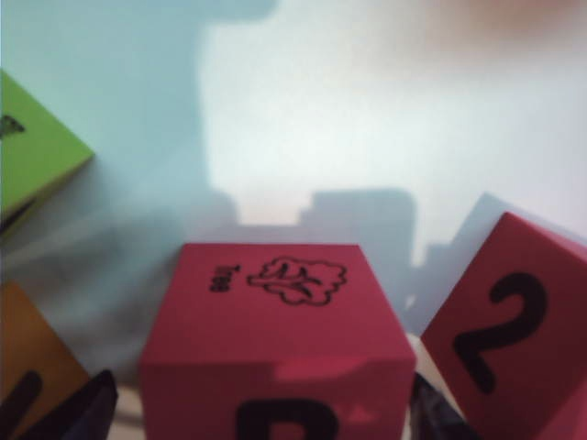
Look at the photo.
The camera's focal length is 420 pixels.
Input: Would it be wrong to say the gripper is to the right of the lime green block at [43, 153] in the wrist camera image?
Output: no
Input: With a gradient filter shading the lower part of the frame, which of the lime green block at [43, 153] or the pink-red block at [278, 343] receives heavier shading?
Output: the pink-red block
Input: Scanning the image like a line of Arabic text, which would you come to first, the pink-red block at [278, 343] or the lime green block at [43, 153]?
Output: the pink-red block
